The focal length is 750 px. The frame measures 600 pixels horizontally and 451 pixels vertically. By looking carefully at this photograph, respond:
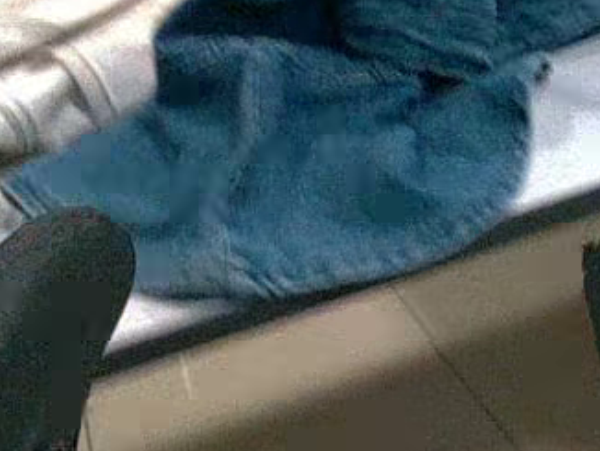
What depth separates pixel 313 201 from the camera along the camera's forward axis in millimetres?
282

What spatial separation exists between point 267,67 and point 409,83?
0.233 ft

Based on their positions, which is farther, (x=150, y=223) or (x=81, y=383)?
(x=150, y=223)

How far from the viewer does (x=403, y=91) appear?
0.333m

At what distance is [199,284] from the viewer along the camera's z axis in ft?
0.821

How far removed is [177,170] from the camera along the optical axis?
0.295m

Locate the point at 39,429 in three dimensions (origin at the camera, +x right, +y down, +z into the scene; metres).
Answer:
(-0.026, 0.020, 0.074)

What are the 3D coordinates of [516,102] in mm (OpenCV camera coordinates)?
(93, -53, 319)

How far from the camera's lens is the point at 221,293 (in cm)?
24.9

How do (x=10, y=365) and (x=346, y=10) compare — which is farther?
(x=346, y=10)

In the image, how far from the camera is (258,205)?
0.280 m

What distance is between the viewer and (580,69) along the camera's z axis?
373mm

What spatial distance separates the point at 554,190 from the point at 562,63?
118mm

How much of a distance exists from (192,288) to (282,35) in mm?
127

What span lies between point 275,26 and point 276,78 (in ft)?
0.090

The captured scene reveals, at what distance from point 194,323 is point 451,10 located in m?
0.187

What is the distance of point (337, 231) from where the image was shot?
270mm

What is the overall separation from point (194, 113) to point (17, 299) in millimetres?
242

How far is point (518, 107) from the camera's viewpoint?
31.8cm

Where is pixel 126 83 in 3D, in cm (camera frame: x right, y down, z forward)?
(-8.1, -6.6, 34.4)

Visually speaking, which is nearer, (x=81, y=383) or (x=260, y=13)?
(x=81, y=383)
